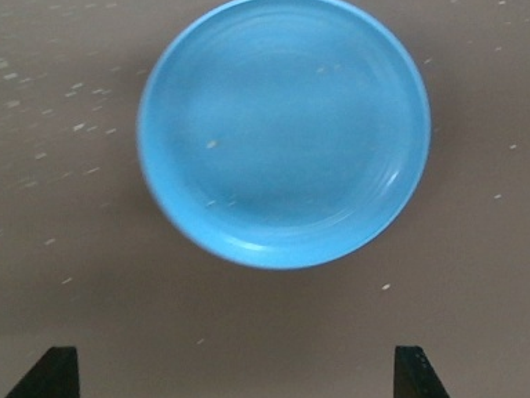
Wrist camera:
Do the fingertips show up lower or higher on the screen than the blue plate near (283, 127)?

lower

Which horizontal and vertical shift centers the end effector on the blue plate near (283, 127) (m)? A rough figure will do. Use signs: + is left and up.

[-0.02, +0.06]

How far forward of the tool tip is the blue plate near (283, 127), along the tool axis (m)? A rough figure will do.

0.22

